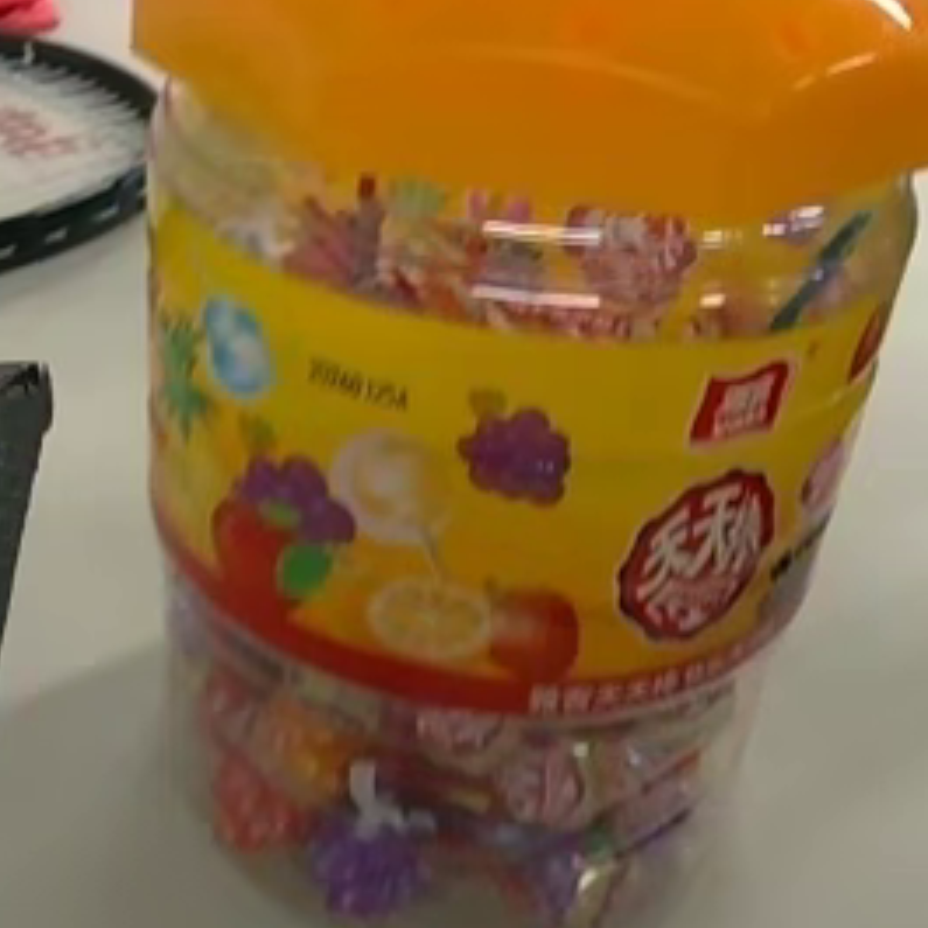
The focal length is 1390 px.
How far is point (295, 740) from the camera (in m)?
0.230
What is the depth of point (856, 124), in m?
0.178
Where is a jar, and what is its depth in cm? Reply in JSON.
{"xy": [541, 397], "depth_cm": 18.4}
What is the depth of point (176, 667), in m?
0.252
